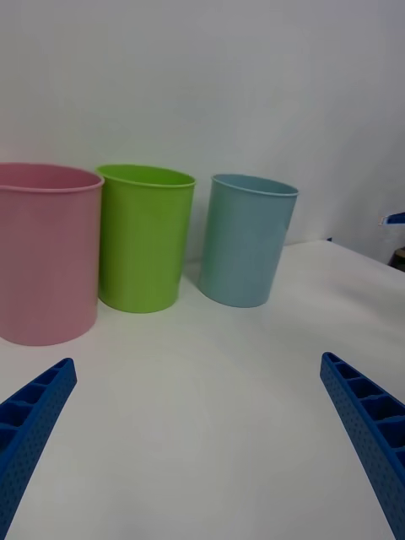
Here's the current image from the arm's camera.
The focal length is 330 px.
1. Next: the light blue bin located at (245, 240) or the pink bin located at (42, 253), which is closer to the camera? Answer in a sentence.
Comparing the light blue bin located at (245, 240) and the pink bin located at (42, 253), the smaller distance from the camera belongs to the pink bin.
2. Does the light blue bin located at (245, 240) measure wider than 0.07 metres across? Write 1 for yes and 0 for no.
1
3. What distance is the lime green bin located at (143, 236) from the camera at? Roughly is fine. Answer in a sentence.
The distance between the lens and the lime green bin located at (143, 236) is 0.47 metres.
